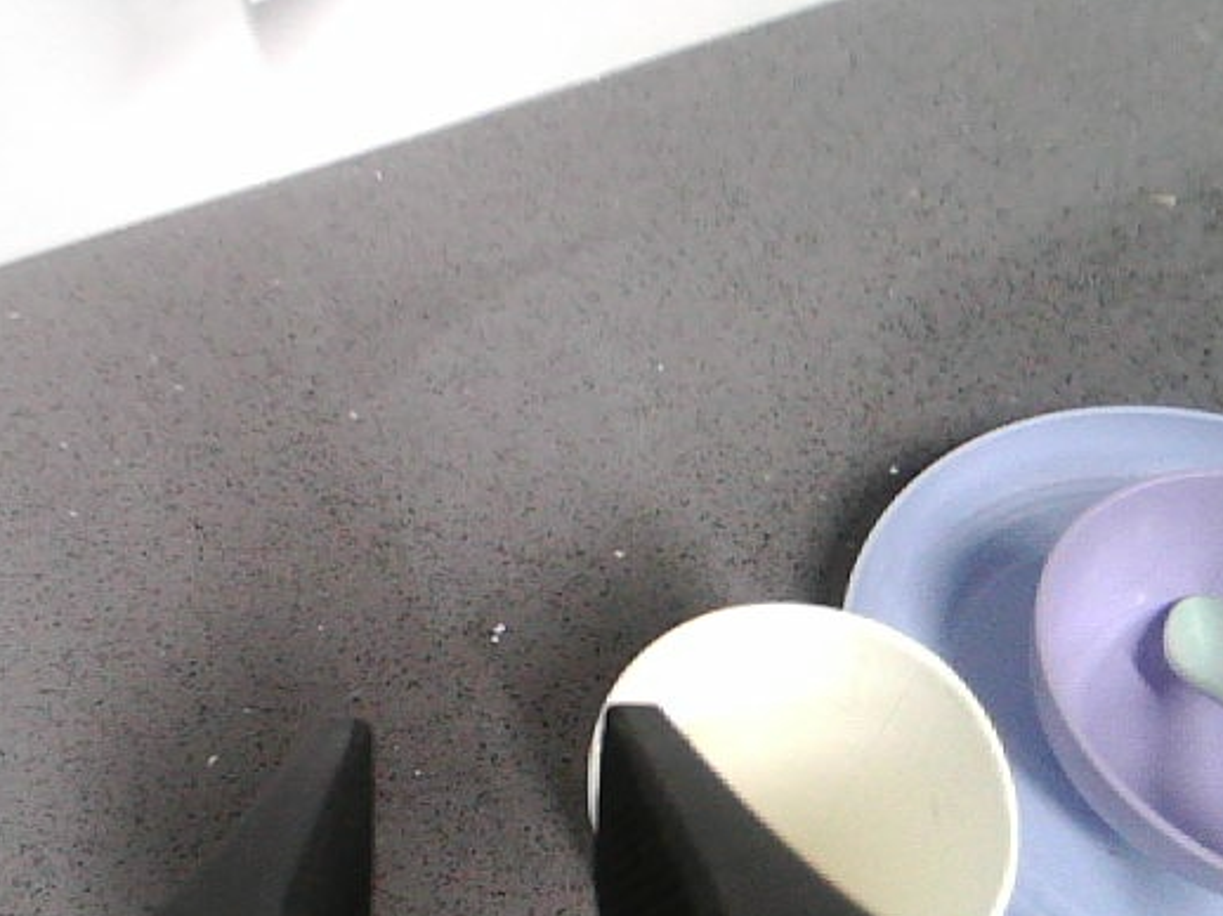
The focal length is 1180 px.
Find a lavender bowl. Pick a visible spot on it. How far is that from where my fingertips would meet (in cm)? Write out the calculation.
Where the fingertips would meet: pixel (482, 789), depth ≈ 12.0 cm
Lavender bowl: pixel (1148, 747), depth ≈ 36.9 cm
Forward = object depth - fingertip depth = 36.9 - 12.0 = 24.9 cm
Right of the fingertips ≈ 20.7 cm
Down from the fingertips ≈ 4.8 cm
Total distance = sqrt(forward^2 + right^2 + down^2) = sqrt(24.9^2 + 20.7^2 + 4.8^2) = 32.7 cm
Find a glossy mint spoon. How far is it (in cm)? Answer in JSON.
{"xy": [1210, 640], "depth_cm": 38.4}
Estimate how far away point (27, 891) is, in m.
0.378
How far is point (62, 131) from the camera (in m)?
0.509
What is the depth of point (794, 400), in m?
0.465
